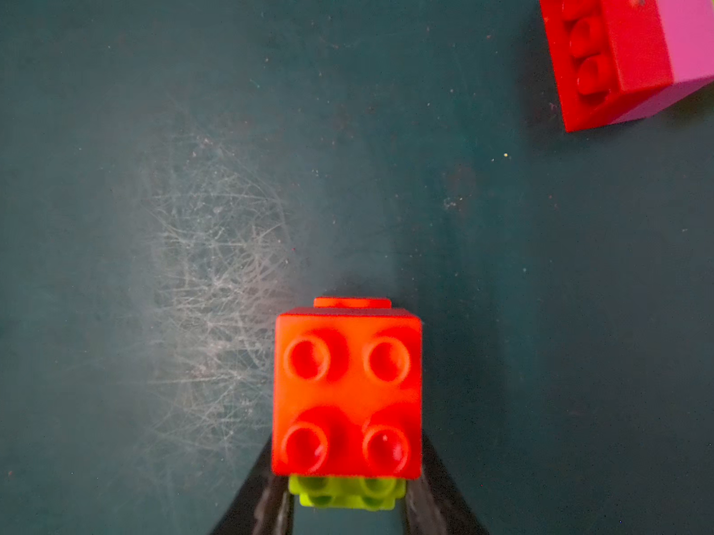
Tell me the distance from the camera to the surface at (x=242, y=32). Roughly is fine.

6 inches

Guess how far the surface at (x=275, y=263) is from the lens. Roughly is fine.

6 inches

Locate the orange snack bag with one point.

no orange snack bag in view

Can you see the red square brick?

yes

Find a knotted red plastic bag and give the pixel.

no knotted red plastic bag in view

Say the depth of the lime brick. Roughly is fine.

3 inches

